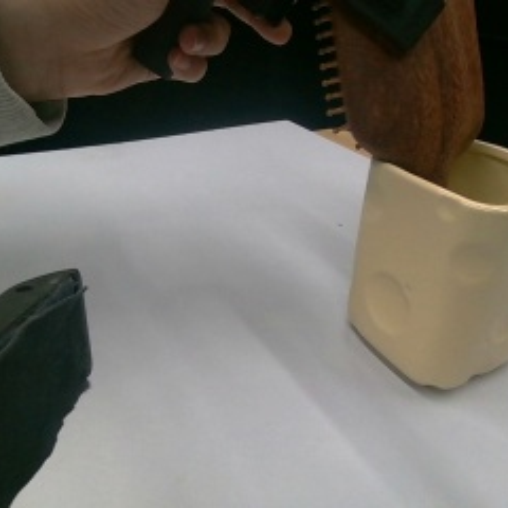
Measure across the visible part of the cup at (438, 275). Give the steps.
Actual span ≈ 13.2 cm
Edge pixels: (399, 371), (493, 146)
Apparent span = sqrt((493 - 399)^2 + (371 - 146)^2) = 244 px
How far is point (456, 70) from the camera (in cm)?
20.5
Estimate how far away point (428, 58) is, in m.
0.200
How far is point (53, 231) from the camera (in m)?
0.370
